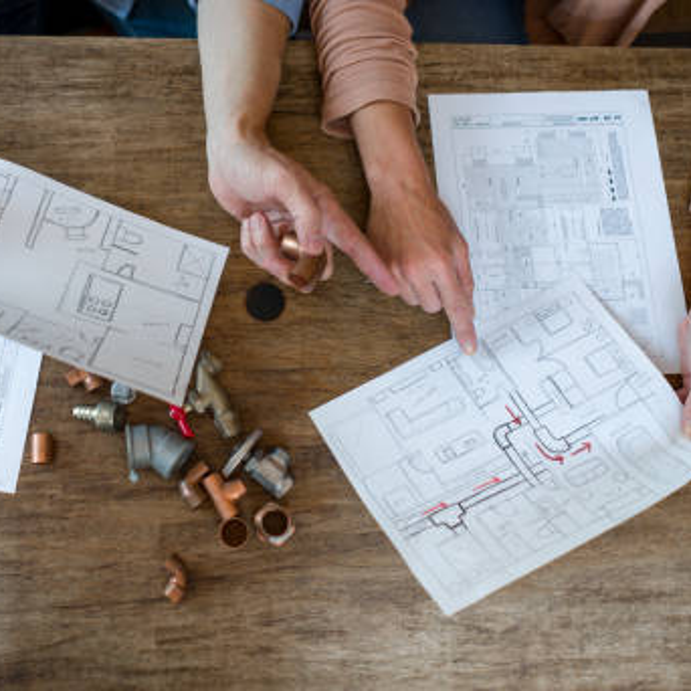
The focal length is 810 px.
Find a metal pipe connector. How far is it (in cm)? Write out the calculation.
Pixel: (213, 397)
Opposite edges: (199, 358), (229, 437)
Size in the image = √((229 − 199)² + (437 − 358)²) = 85 px
True size ≈ 7.1 cm
Distance from the camera = focal length × true size ÷ size in the image = 810 × 7.1 ÷ 85 = 67.7 cm
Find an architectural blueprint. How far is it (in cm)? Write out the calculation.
Pixel: (514, 445)
Opposite edges: (356, 489), (675, 397)
Size in the image = √((675 − 356)² + (489 − 397)²) = 332 px
True size ≈ 28.8 cm
Distance from the camera = focal length × true size ÷ size in the image = 810 × 28.8 ÷ 332 = 70.3 cm
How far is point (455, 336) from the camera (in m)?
0.733
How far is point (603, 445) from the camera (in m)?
0.707
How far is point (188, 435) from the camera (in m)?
0.698
